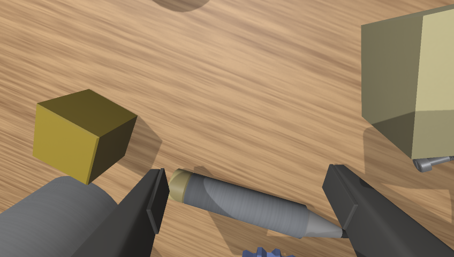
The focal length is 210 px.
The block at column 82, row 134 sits 8.2 centimeters from the gripper's fingertips.
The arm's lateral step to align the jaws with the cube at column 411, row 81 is 4.2 centimeters to the right.
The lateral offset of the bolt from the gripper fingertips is 8.4 centimeters to the right.
